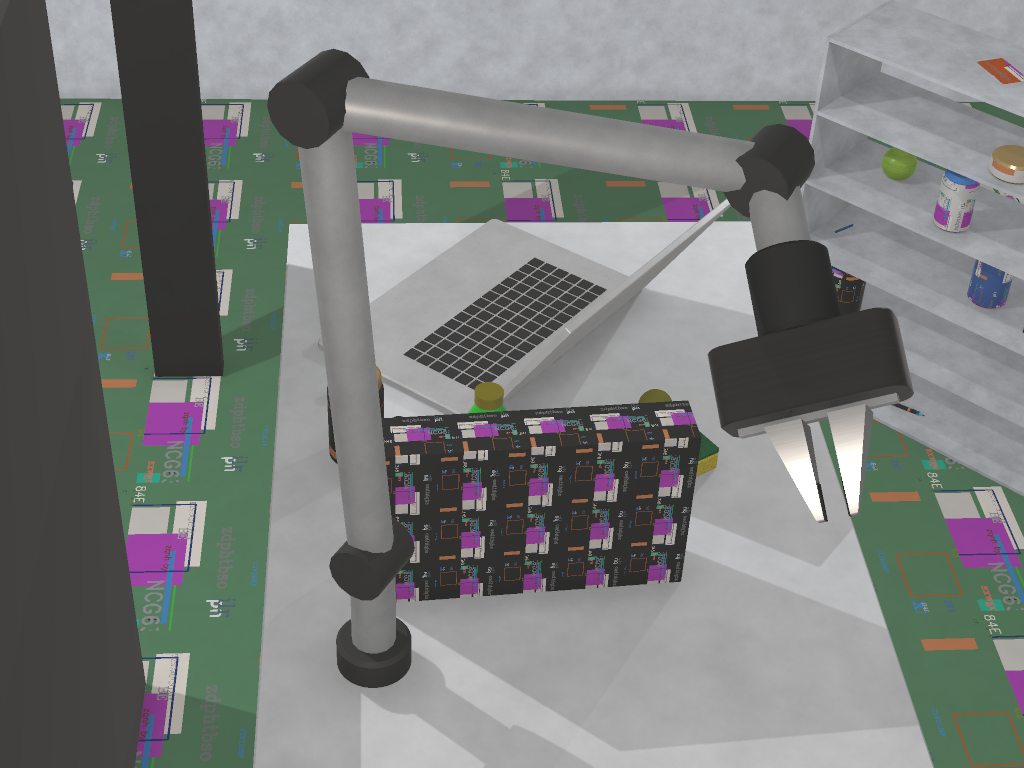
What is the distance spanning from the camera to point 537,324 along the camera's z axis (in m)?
2.002

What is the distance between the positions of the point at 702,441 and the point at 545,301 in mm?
325

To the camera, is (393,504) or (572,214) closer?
(393,504)

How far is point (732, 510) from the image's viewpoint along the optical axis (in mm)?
1774

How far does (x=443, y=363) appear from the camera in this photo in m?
1.935

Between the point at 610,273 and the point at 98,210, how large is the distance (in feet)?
6.783

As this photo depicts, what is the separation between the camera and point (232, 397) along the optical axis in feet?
10.893

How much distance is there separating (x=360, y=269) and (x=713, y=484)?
636 mm

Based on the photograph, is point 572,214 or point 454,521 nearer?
point 454,521

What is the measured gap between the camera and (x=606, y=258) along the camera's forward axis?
84.38 inches

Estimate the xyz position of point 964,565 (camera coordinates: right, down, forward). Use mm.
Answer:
(825, 331, 3021)

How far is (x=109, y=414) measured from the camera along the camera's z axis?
326.4 cm

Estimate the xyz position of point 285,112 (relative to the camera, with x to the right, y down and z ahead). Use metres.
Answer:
(-0.166, -0.199, 1.214)

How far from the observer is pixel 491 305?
6.659 ft

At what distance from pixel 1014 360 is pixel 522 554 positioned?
1.908 m

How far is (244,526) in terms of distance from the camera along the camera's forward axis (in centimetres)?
302.9
